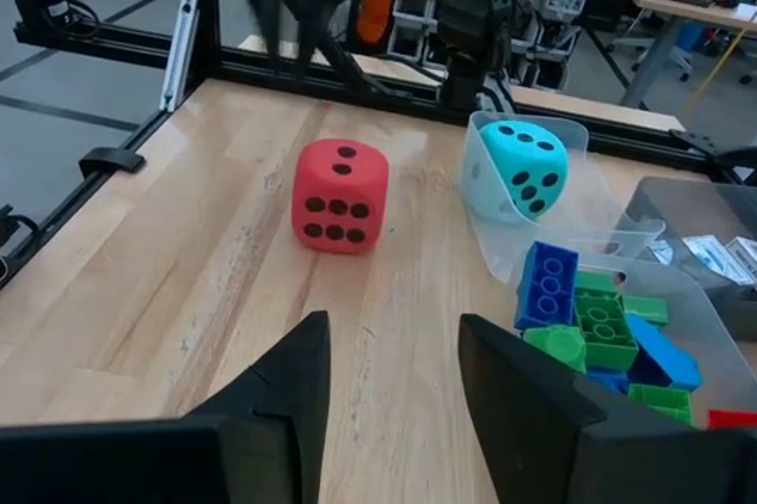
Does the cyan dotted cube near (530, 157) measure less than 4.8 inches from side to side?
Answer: Yep
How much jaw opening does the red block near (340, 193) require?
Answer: Approximately 3.0 inches
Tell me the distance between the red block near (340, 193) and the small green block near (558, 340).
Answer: Approximately 7.9 inches
